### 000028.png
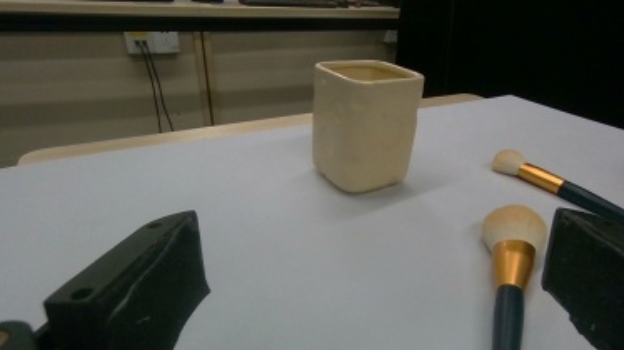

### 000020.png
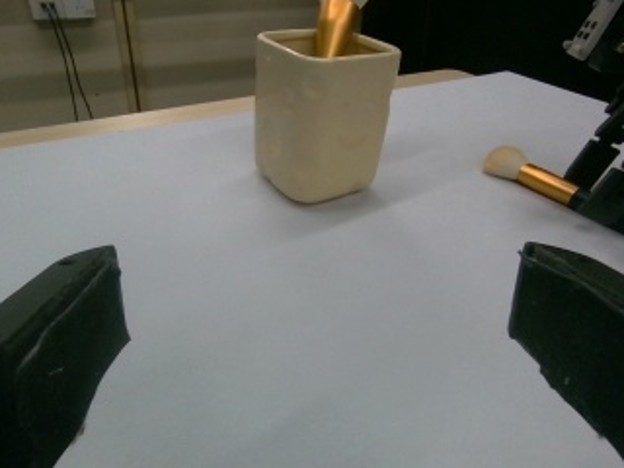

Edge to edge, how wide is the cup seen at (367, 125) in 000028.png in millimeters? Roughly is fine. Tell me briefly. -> The estimated width of the cup seen at (367, 125) in 000028.png is 97 mm.
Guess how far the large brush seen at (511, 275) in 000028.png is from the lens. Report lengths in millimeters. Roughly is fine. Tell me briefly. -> From the lens, the large brush seen at (511, 275) in 000028.png is about 236 mm away.
